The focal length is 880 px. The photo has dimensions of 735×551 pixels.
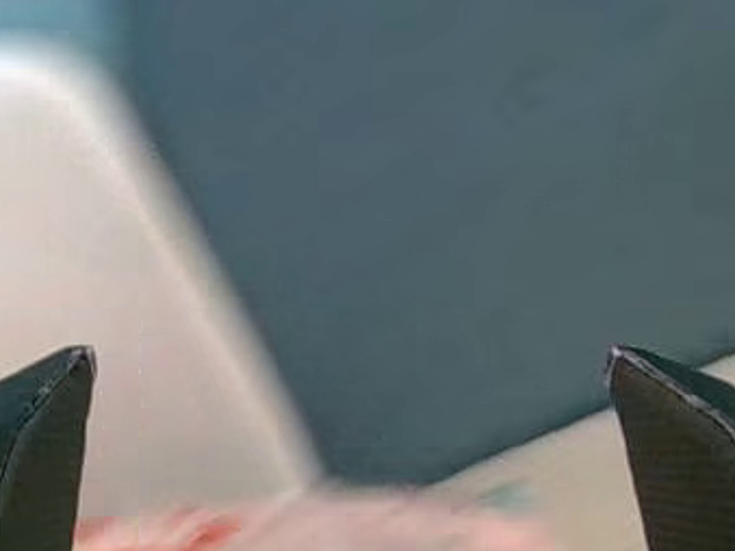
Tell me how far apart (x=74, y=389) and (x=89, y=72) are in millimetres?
403

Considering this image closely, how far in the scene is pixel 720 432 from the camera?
0.09 meters

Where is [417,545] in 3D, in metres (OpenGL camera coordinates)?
(0.025, -0.140, -0.465)

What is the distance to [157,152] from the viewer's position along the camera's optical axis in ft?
1.53

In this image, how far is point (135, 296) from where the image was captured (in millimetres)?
486

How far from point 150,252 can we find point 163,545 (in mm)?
155

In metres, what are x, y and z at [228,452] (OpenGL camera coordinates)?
(-0.084, -0.106, -0.527)

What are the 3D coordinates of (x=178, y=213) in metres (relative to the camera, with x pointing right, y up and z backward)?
(-0.105, 0.035, -0.481)

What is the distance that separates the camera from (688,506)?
9.7cm

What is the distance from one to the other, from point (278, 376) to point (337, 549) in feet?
0.46

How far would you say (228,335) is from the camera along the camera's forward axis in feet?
1.69

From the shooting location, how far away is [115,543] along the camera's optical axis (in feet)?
1.46

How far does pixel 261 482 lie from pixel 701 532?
1.515 feet

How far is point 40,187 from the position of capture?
1.525 feet

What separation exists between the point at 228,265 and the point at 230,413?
0.09m

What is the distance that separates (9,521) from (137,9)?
0.39 m

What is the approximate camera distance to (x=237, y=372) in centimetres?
51.7

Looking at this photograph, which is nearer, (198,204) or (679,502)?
(679,502)

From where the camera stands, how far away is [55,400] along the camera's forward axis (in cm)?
9.3
